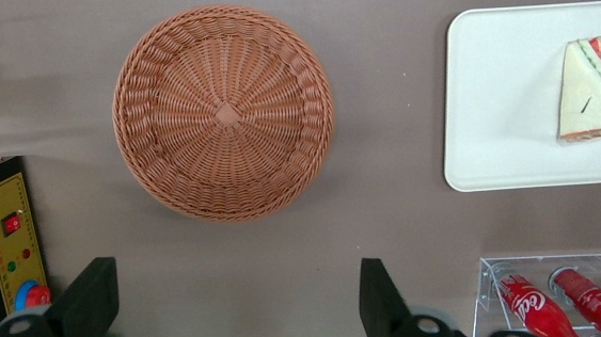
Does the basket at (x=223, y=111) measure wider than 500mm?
No
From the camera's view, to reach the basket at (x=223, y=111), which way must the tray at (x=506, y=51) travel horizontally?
Left
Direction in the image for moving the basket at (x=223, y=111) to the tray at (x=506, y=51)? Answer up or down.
Up
